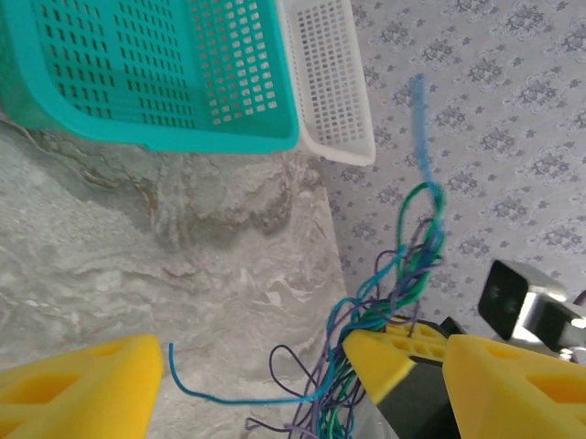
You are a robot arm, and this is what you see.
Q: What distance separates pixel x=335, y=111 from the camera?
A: 624 millimetres
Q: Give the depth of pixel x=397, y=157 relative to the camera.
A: 673 millimetres
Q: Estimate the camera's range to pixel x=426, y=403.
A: 199 millimetres
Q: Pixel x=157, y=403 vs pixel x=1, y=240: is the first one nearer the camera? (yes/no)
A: no
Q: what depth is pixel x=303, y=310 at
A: 538 millimetres
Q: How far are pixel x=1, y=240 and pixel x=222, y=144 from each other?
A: 160 millimetres
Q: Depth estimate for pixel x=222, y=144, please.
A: 275 millimetres
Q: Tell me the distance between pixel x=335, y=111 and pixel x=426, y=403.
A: 516 millimetres
